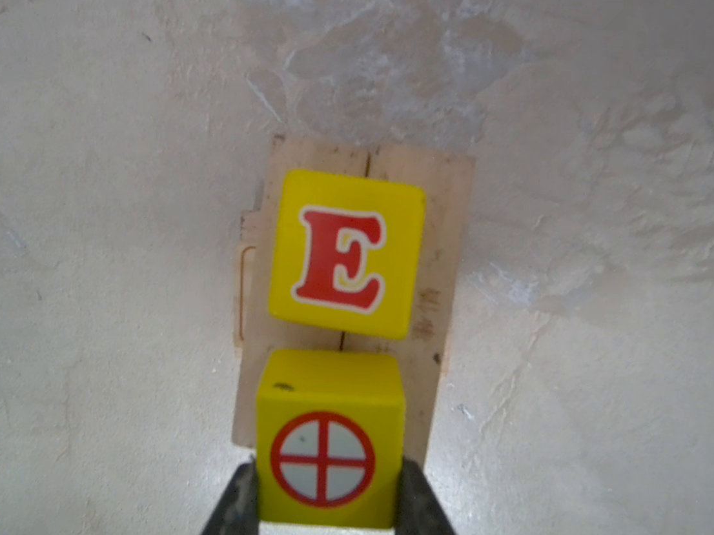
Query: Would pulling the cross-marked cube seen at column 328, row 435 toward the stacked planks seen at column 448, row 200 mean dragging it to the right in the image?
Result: yes
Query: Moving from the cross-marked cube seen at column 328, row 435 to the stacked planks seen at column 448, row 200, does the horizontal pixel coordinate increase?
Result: yes
